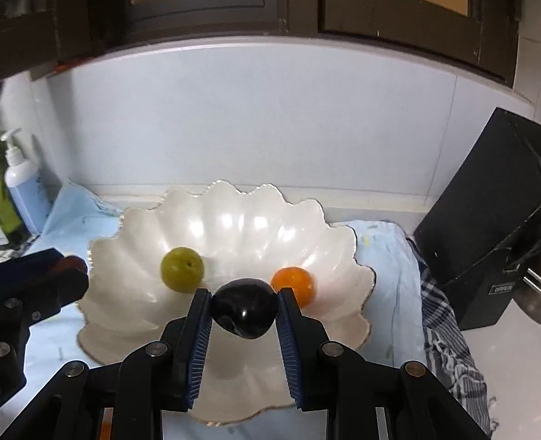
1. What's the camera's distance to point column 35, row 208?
About 32.7 centimeters.
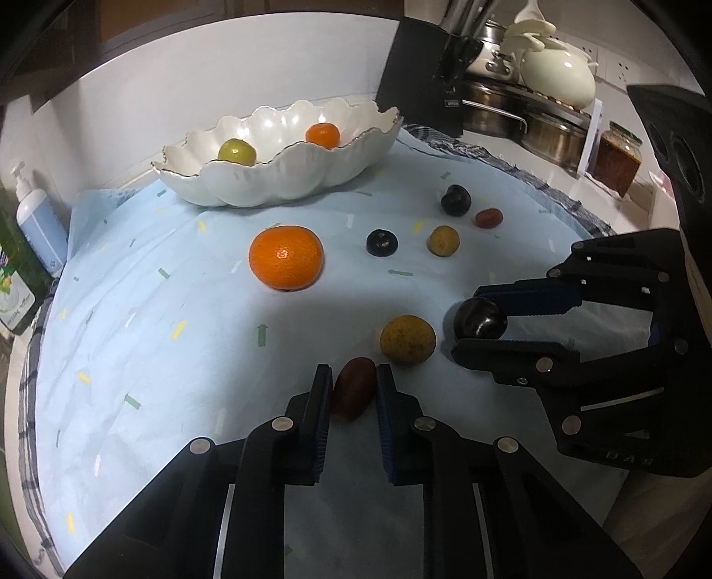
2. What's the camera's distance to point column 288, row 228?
About 16.2 centimeters.
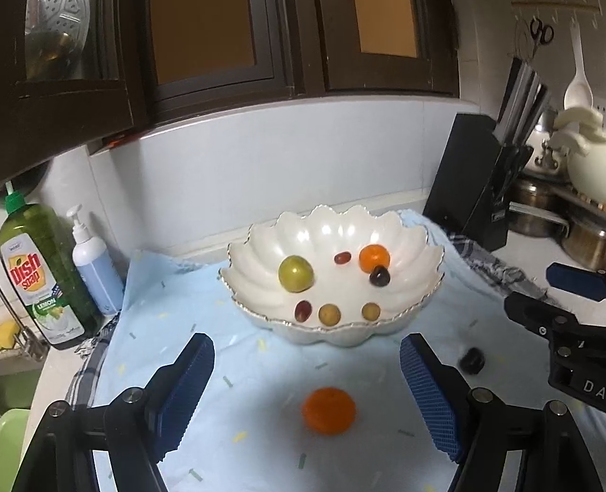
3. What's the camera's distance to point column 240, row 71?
About 48.9 centimeters.
